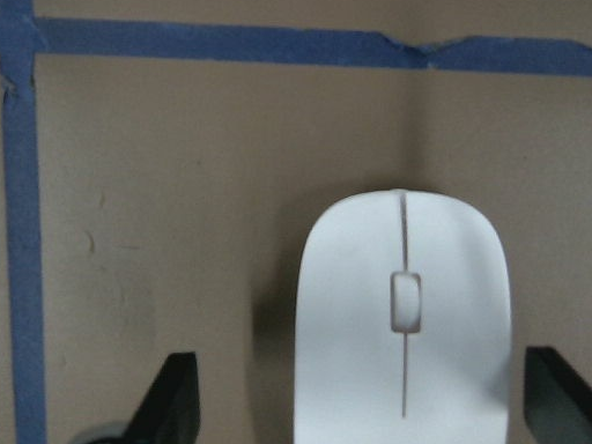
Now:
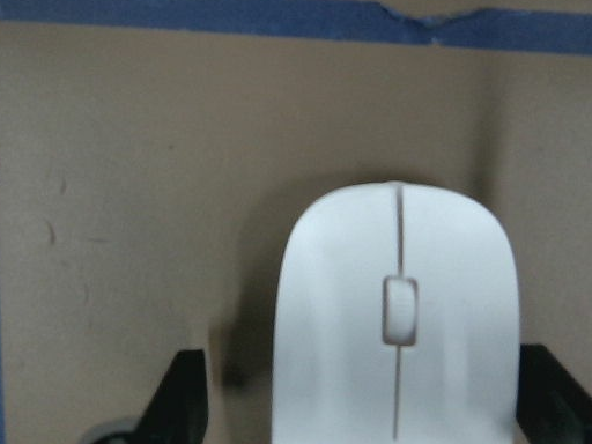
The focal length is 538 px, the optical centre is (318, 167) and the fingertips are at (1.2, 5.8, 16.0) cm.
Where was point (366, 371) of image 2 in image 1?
[377, 356]
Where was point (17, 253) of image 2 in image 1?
[60, 261]
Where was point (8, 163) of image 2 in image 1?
[53, 180]
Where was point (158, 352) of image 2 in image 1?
[188, 346]
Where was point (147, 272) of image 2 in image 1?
[177, 274]
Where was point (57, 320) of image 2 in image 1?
[96, 321]
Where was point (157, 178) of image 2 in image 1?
[187, 191]
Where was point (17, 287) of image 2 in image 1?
[60, 291]
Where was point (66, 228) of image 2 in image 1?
[104, 237]
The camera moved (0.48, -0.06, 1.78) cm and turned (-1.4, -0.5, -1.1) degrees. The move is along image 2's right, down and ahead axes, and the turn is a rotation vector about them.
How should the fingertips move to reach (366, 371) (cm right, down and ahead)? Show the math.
In image 1: (377, 356)
Lens distortion: small
Corrected for the turn = (377, 356) rotated by (1.4, 0.5, 1.1) degrees = (378, 343)
Shift in y = 343 - 371 = -28 px
Pixels from centre = 343 - 167 = 176 px
Depth = (focal length · move down - pixels from centre · move ahead) / shift = (538 · (-0.06) - 176 · 1.78) / (-28) = (-32.28 - 313.28) / (-28) = -345.56 / (-28) = 12.3 cm
Right of the camera = (x - centre x) · depth / focal length = (366 - 318) · 12.3 / 538 = 1.1 cm
Down from the camera = (y - centre y) · depth / focal length = (371 - 167) · 12.3 / 538 = 4.7 cm
From the fingertips = (right, down, depth) - fingertips = (1.1, 4.7, 12.3) - (1.2, 5.8, 16.0) = (-0.1, -1.1, -3.7) cm
Is that point where the fingertips would close? maybe
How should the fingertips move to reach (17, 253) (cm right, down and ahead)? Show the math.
In image 1: (60, 261)
Lens distortion: small
Corrected for the turn = (60, 261) rotated by (1.4, 0.5, 1.1) degrees = (65, 242)
Shift in x = 65 - 17 = 48 px
Pixels from centre = 65 - 318 = -253 px
Depth = (focal length · move right - pixels from centre · move ahead) / shift = (538 · 0.48 - (-253) · 1.78) / 48 = (258.24 - (-450.34)) / 48 = 708.58 / 48 = 14.8 cm
Right of the camera = (x - centre x) · depth / focal length = (17 - 318) · 14.8 / 538 = -8.3 cm
Down from the camera = (y - centre y) · depth / focal length = (253 - 167) · 14.8 / 538 = 2.4 cm
From the fingertips = (right, down, depth) - fingertips = (-8.3, 2.4, 14.8) - (1.2, 5.8, 16.0) = (-9.5, -3.4, -1.2) cm
Is that point where the fingertips would close? no
